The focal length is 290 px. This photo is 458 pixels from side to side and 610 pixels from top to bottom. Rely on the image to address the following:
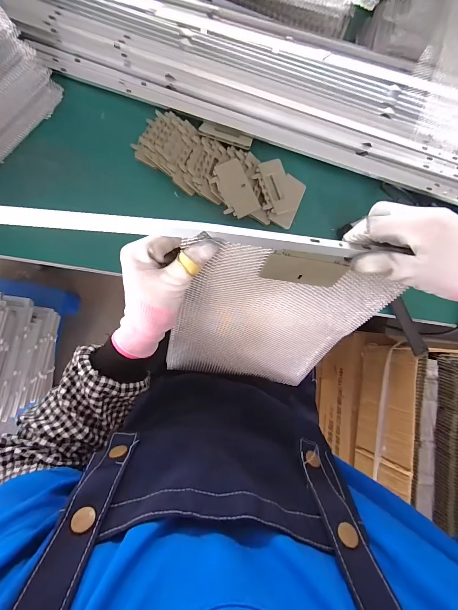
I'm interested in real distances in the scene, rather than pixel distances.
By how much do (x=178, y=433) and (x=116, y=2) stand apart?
0.60 m

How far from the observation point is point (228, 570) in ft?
0.58

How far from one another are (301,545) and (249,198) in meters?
0.42

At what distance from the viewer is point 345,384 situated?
2.571 ft

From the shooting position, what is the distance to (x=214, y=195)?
458 mm

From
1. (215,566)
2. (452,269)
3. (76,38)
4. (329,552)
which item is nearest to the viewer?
(215,566)

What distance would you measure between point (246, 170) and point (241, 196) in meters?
0.05

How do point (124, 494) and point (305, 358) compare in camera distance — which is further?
point (305, 358)

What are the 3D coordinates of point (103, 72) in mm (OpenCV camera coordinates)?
(-202, -374, 465)

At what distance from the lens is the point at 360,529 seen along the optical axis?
226 mm

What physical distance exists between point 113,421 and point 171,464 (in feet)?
0.40

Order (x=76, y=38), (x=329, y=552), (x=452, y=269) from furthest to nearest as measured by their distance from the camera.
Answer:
(x=76, y=38) > (x=452, y=269) > (x=329, y=552)

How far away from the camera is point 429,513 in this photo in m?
0.65

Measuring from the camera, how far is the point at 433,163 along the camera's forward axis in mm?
472

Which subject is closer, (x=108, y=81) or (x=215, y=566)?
(x=215, y=566)

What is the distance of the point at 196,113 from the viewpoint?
1.544 feet

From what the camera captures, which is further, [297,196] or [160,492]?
[297,196]

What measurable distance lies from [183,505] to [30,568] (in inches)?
3.69

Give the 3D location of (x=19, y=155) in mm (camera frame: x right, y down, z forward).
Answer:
(-337, -240, 465)

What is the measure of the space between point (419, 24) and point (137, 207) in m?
0.51

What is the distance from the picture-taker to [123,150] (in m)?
0.51

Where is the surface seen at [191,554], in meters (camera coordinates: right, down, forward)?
(-0.024, 0.160, 0.184)

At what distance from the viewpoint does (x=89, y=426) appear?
1.067ft
